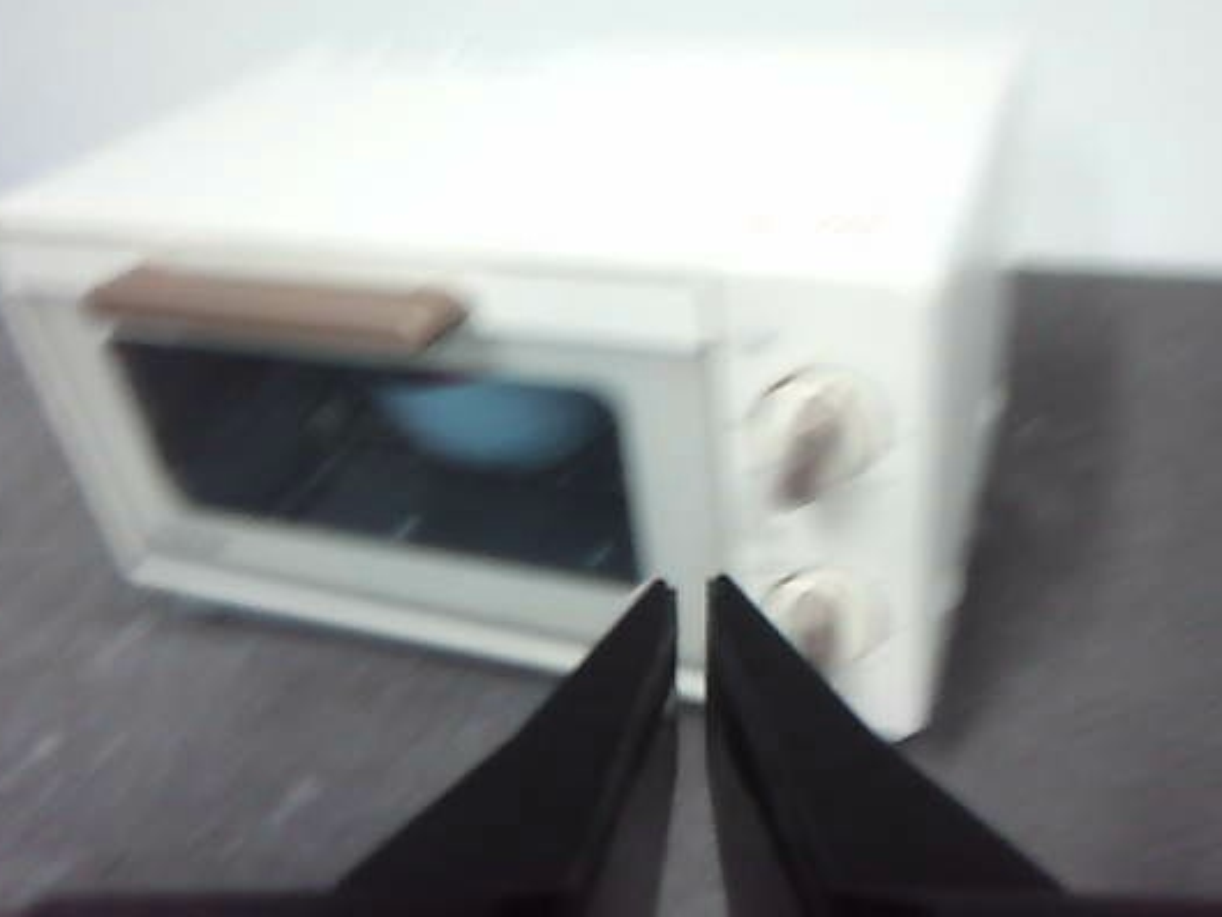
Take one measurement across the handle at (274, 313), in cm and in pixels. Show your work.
Physical size: about 1.9 cm
Endpoints: (273, 341), (277, 283)
Apparent size = sqrt((277 - 273)^2 + (341 - 283)^2) = 58 px
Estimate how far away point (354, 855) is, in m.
0.371
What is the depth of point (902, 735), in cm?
36.0
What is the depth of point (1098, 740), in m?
0.382
